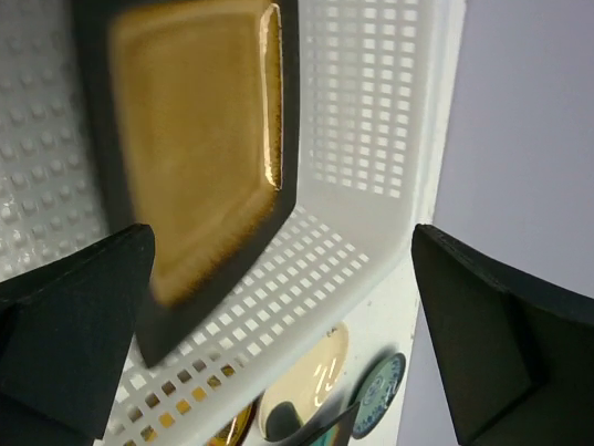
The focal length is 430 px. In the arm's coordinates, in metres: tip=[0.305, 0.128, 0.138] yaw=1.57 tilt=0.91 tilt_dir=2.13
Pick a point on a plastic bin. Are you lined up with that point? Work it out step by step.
Plastic bin: pixel (367, 125)
Spot straight below the gripper: (98, 140)
Gap right in the picture ≈ 0.175 m
Gap up in the picture ≈ -0.021 m, ignoring height (the point only appears above the landing spot because of the viewpoint)
Picture right, in the arm's axes = (cos(yaw), sin(yaw)) = (cos(1.57), sin(1.57)) = (0.001, 1.000)
Picture up, in the arm's axes = (-sin(yaw), cos(yaw)) = (-1.000, 0.001)
Move = gap right * picture right + gap up * picture up = 0.175 * (0.001, 1.000) + (-0.021) * (-1.000, 0.001) = (0.021, 0.175) m
Target = tip + move = (0.305, 0.128) + (0.021, 0.175) = (0.326, 0.303) m
Length of the move = sqrt(0.021^2 + 0.175^2) = 0.176 m
Lined up (within 0.02 m)? 0.176 >= 0.02, so no
